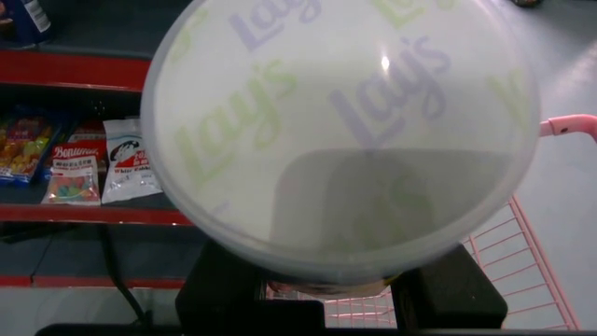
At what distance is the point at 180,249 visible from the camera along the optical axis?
1.041 m

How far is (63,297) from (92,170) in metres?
0.591

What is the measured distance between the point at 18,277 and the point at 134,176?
66.7 cm

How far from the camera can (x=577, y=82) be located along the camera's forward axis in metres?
2.115

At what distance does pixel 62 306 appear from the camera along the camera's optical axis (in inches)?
39.51

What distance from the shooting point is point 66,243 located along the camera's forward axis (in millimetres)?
1042

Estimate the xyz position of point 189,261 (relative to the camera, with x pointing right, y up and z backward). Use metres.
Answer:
(-0.354, -0.307, -1.020)

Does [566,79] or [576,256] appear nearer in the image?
[576,256]

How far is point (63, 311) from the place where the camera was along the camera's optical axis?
3.274 ft

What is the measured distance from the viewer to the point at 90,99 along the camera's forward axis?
31.83 inches

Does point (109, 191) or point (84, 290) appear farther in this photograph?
point (84, 290)

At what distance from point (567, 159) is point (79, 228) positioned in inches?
89.11

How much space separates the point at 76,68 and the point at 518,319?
5.077 feet

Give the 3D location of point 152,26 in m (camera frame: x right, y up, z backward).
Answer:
(-0.201, 0.201, -0.426)

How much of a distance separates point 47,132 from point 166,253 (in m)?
0.498

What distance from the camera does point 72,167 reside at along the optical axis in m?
0.721

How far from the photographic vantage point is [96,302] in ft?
3.321

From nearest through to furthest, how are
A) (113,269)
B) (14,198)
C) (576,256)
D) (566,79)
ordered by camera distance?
(14,198) → (113,269) → (576,256) → (566,79)

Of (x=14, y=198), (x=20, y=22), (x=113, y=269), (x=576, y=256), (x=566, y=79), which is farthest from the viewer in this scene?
(x=566, y=79)

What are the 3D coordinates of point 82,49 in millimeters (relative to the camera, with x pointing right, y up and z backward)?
(-267, 150, -381)

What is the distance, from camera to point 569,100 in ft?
6.771

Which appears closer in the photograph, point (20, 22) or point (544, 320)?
point (20, 22)

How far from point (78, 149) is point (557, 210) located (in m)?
1.926
